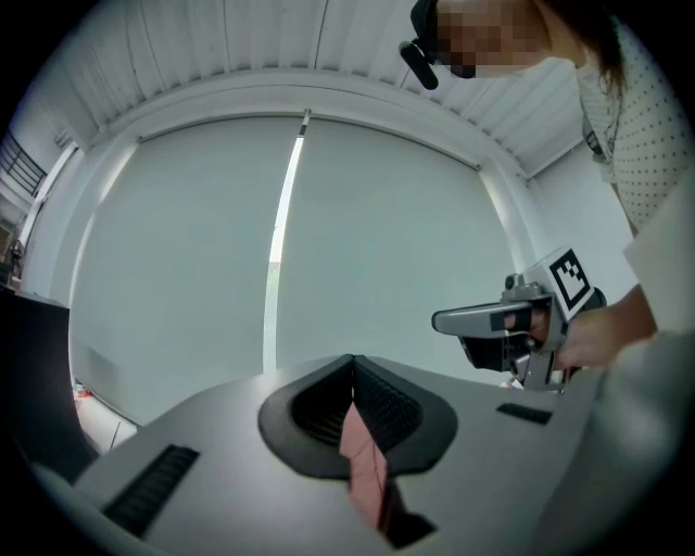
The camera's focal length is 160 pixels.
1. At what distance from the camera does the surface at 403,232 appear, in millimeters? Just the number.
840
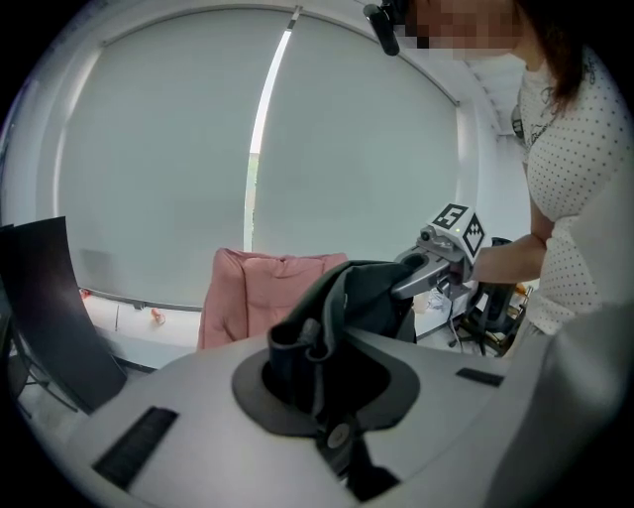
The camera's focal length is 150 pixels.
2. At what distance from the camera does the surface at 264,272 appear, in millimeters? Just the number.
629
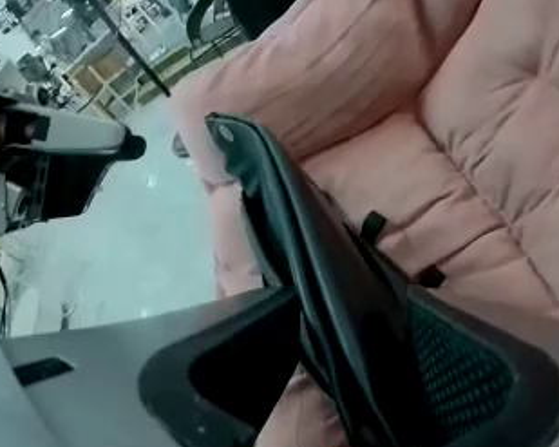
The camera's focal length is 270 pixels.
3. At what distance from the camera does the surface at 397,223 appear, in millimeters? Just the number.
328
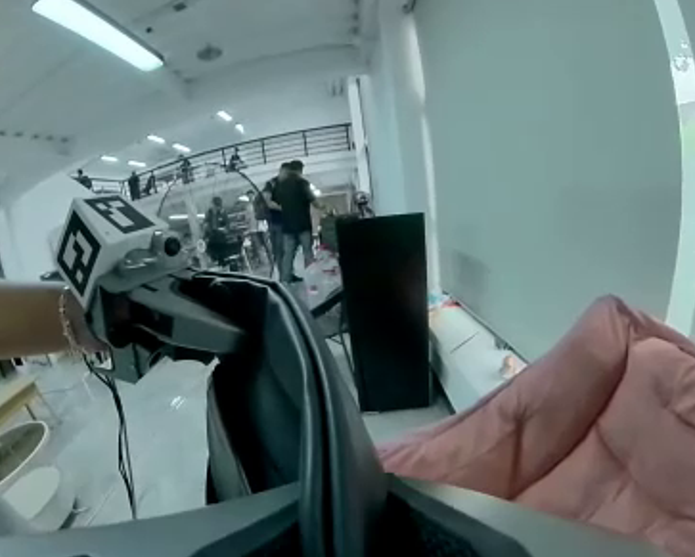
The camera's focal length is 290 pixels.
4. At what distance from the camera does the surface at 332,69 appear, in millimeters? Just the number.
2837
